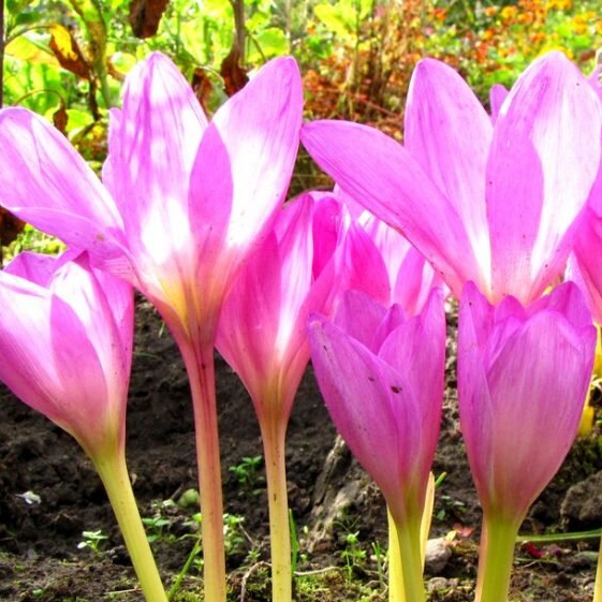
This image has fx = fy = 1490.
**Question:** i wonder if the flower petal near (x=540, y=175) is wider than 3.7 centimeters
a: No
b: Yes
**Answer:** a: No

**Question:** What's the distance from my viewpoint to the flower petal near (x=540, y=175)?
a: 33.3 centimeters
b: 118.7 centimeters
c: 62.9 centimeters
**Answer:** a: 33.3 centimeters

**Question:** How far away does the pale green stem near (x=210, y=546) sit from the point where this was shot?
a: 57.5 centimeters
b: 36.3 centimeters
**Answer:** b: 36.3 centimeters

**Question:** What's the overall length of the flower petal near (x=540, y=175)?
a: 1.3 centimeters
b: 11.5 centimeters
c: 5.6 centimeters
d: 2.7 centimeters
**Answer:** c: 5.6 centimeters

